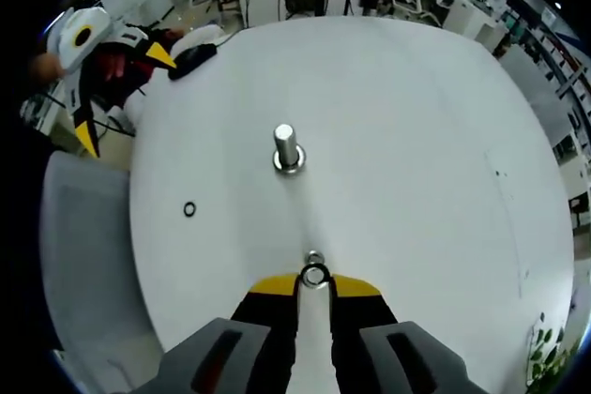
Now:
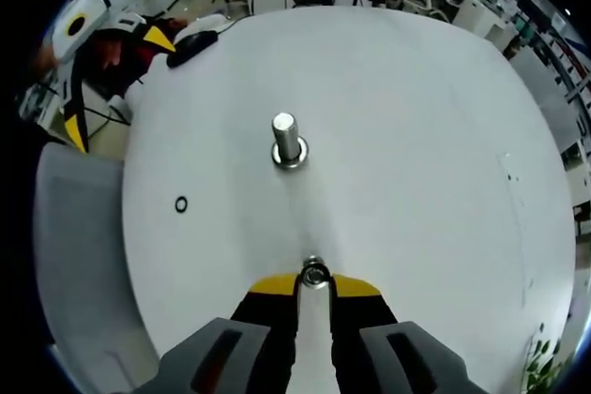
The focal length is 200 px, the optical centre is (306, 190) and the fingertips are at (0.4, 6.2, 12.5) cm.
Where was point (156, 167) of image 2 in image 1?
[162, 175]
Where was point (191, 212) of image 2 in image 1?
[198, 217]
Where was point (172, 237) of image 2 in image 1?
[178, 242]
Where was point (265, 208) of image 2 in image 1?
[267, 211]
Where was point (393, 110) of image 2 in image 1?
[385, 116]
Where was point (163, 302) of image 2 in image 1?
[170, 304]
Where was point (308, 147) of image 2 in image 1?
[305, 154]
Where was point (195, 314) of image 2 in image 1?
[198, 315]
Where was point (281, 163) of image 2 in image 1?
[282, 169]
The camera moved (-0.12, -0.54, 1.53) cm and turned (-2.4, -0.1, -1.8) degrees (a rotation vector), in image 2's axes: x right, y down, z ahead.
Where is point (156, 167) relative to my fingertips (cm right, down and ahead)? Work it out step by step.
In image 1: (162, 175)
Lens distortion: too large to triangulate
Depth ~ 20.2 cm
Right of the camera ~ -19.4 cm
Down from the camera ~ -2.9 cm
Offset = (right, down, depth) - fingertips = (-19.4, -2.9, 20.2) - (0.4, 6.2, 12.5) = (-19.8, -9.1, 7.7) cm
Between the fingers? no
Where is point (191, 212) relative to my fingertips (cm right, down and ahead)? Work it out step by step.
In image 1: (198, 217)
Lens distortion: too large to triangulate
Depth ~ 18.8 cm
Right of the camera ~ -12.4 cm
Down from the camera ~ 2.5 cm
Offset = (right, down, depth) - fingertips = (-12.4, 2.5, 18.8) - (0.4, 6.2, 12.5) = (-12.8, -3.7, 6.3) cm
Between the fingers? no
